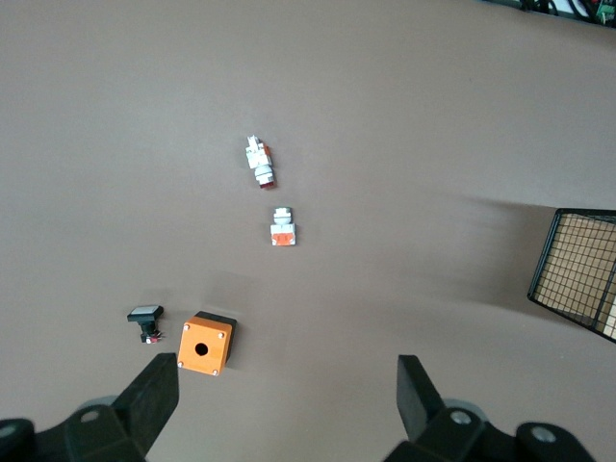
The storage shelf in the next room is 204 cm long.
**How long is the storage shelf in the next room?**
204 cm

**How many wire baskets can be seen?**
One

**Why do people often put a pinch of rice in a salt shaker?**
The rice absorbs moisture and helps keep the salt from clumping.

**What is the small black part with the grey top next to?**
It is next to the orange box with a dark hole in its face.

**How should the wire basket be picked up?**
Grip it firmly by its rim and lift it slowly so the mesh doesn't snag or bend.

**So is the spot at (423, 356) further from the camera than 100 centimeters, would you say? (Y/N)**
N

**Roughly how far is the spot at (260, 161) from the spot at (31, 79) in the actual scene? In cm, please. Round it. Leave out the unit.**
43

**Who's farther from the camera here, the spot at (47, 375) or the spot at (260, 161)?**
spot at (47, 375)

